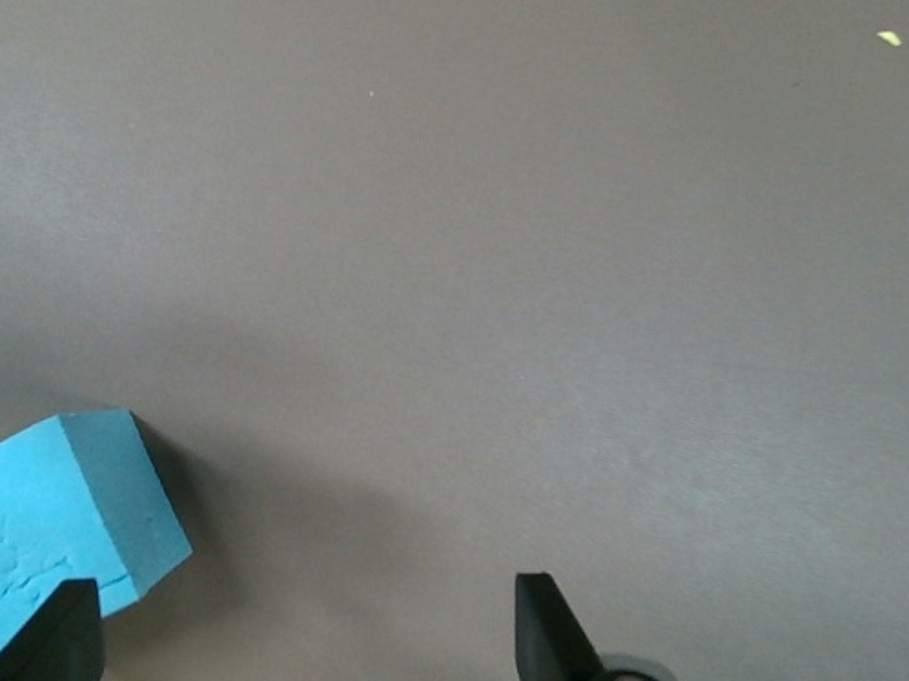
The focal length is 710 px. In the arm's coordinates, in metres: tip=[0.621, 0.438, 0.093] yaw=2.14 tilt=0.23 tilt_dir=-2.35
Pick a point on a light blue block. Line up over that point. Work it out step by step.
Light blue block: pixel (66, 499)
Spot straight below the gripper: (337, 518)
Gap right in the picture ≈ -0.075 m
Gap up in the picture ≈ 0.015 m
Picture right, in the arm's axes = (cos(yaw), sin(yaw)) = (cos(2.14), sin(2.14)) = (-0.539, 0.842)
Picture up, in the arm's axes = (-sin(yaw), cos(yaw)) = (-0.842, -0.539)
Move = gap right × picture right + gap up × picture up = -0.075 × (-0.539, 0.842) + 0.015 × (-0.842, -0.539) = (0.028, -0.071) m
Goal = tip + move = (0.621, 0.438) + (0.028, -0.071) = (0.649, 0.367) m
Distance to move = √(0.028² + (-0.071)²) = 0.076 m
Lined up before moving (within 0.02 m)? 0.076 ≥ 0.02, so no
